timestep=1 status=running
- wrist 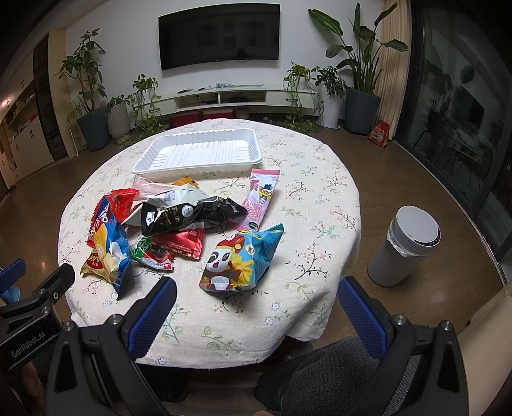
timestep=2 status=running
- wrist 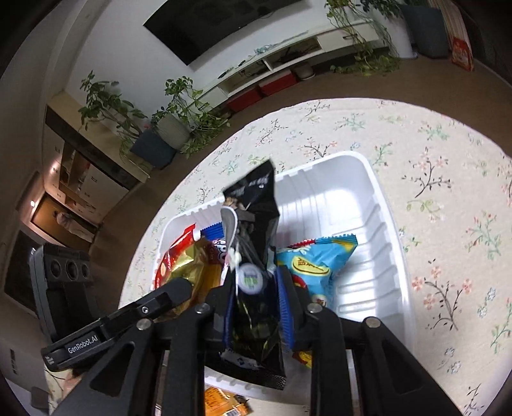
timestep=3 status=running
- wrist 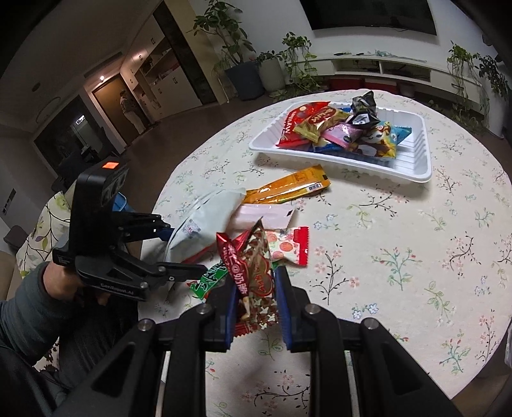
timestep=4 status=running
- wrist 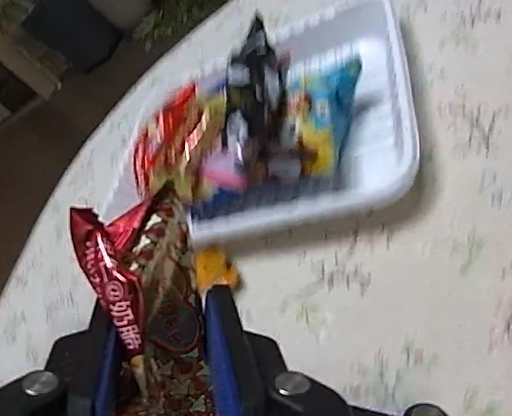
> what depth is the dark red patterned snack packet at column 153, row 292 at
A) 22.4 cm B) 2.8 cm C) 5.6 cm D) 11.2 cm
D) 11.2 cm
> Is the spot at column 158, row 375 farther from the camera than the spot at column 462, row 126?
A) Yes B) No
B) No
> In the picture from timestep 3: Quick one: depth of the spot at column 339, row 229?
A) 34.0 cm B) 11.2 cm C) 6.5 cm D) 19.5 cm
D) 19.5 cm
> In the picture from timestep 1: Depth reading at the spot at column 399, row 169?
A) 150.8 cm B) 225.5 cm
A) 150.8 cm
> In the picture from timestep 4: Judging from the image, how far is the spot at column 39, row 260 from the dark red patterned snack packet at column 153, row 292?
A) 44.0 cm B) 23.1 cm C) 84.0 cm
A) 44.0 cm
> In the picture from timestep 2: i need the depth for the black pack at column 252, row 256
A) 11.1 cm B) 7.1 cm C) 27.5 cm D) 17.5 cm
A) 11.1 cm
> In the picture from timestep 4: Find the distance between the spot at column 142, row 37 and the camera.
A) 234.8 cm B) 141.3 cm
A) 234.8 cm
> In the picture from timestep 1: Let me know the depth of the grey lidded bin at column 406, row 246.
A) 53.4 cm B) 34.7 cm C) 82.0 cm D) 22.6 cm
A) 53.4 cm
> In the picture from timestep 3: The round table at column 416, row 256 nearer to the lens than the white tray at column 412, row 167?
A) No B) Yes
B) Yes
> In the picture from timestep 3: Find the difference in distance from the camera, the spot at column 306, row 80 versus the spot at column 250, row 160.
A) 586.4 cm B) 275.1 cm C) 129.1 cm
C) 129.1 cm
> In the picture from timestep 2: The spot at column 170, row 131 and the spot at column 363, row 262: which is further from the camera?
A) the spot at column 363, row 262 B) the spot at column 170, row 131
B) the spot at column 170, row 131
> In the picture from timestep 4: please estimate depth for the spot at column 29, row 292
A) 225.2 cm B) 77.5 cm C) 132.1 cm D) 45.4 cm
D) 45.4 cm
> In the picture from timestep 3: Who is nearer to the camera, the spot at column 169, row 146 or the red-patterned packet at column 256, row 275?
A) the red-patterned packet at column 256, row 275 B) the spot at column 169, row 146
A) the red-patterned packet at column 256, row 275
